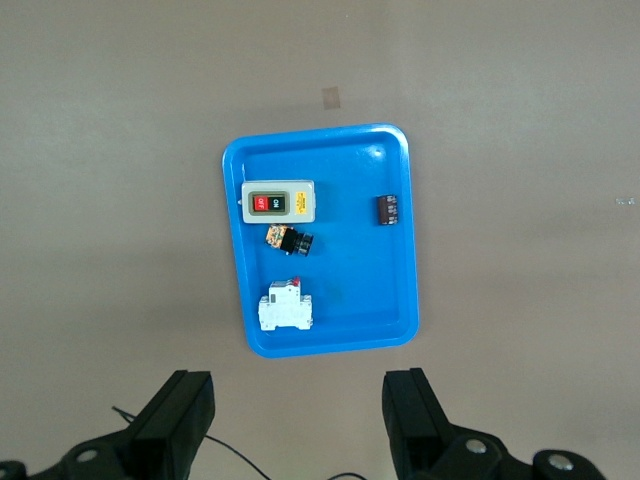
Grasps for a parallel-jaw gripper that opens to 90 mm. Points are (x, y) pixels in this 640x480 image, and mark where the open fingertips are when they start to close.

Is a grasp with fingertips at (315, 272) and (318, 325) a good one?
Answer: No

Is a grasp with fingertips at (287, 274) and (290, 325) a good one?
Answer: Yes

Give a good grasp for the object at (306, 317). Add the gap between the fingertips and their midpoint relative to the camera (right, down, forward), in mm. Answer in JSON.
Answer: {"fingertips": [[283, 328], [285, 273]], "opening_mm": 89, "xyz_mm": [-61, 88, 602]}

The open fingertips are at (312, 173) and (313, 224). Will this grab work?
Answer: No

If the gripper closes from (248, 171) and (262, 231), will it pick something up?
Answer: Yes

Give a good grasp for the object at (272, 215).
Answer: [[279, 173], [280, 227]]

